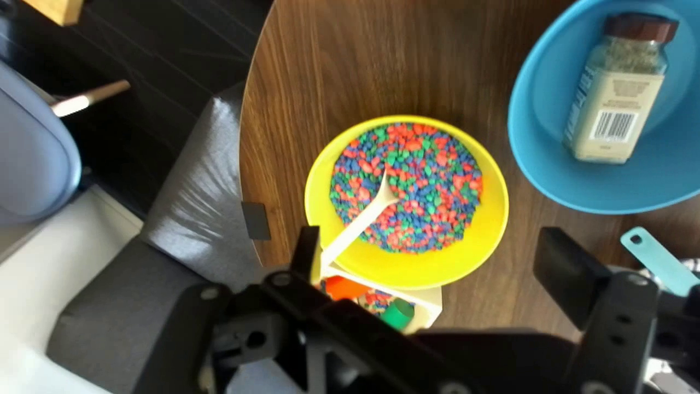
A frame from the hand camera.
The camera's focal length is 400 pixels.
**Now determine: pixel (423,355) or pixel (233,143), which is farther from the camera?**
My answer is pixel (233,143).

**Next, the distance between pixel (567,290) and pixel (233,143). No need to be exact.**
Roughly 45 inches in a straight line.

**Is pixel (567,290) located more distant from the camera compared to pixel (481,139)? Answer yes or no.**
No.

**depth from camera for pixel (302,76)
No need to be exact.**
15 inches.

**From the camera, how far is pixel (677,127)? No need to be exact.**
I'd estimate 13 inches.

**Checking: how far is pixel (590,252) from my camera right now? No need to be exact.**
It's about 17 inches away.

